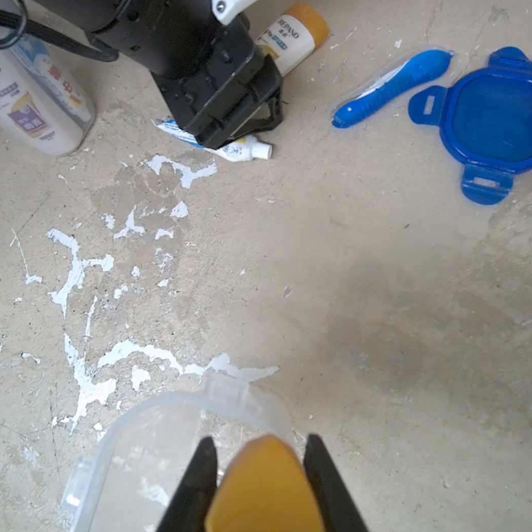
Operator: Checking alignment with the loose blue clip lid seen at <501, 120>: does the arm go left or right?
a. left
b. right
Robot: b
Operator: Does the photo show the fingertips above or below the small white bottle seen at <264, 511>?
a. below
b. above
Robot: b
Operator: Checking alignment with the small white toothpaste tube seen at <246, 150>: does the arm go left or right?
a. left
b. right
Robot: a
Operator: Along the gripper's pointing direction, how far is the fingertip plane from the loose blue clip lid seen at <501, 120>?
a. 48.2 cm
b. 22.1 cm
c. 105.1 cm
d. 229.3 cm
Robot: b
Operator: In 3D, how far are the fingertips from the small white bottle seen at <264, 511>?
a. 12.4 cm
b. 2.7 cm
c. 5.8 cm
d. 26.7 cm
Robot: b
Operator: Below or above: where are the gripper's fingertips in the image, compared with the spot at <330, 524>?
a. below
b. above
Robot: b
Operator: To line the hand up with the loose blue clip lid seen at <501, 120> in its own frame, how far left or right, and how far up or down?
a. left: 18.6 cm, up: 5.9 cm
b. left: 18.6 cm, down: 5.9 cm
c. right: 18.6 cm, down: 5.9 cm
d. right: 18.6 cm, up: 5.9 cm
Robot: d
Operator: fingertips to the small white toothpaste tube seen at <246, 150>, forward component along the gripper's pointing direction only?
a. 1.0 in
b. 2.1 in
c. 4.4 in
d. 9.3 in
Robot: d
